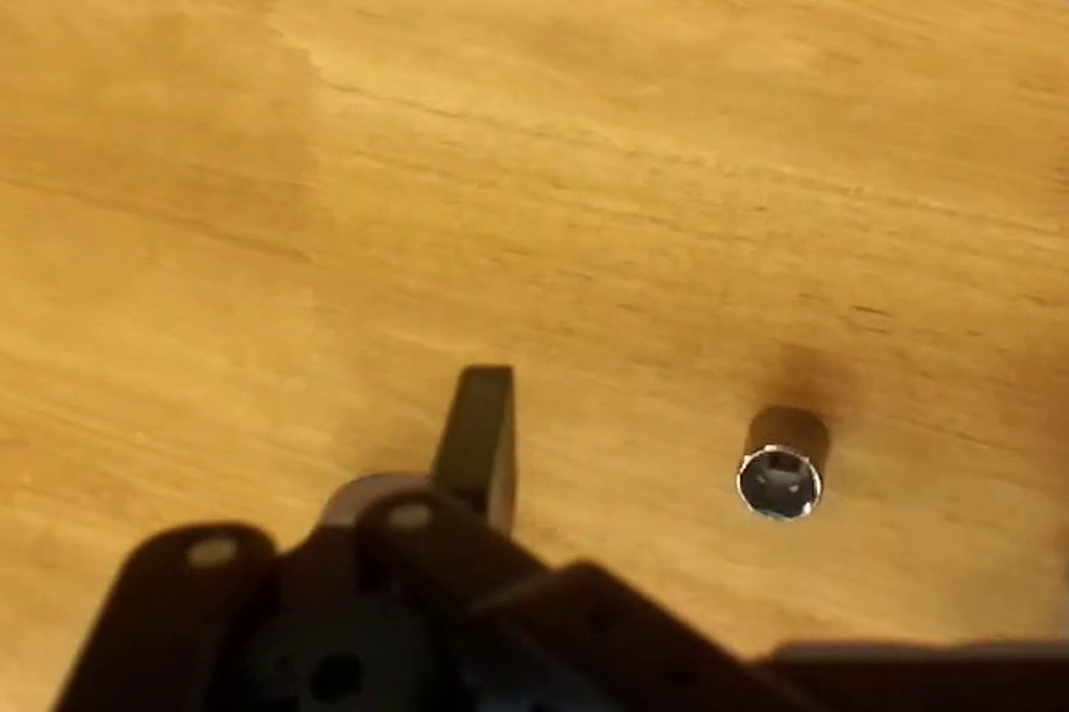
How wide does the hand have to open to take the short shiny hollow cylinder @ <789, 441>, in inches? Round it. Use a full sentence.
To fit around the short shiny hollow cylinder @ <789, 441>, the fingers should spread 1 in.

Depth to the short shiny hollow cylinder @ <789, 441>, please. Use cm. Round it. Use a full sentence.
From the viewpoint of this photo, the short shiny hollow cylinder @ <789, 441> is 34 cm away.

